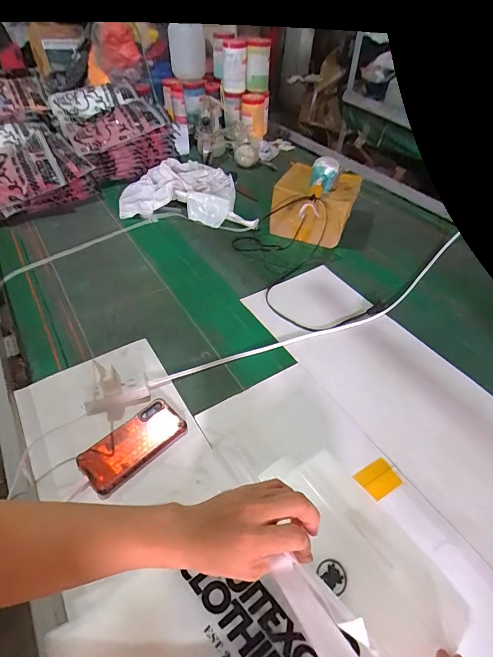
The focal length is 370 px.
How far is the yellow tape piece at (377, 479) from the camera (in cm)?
56.7
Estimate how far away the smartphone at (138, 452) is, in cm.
60.4
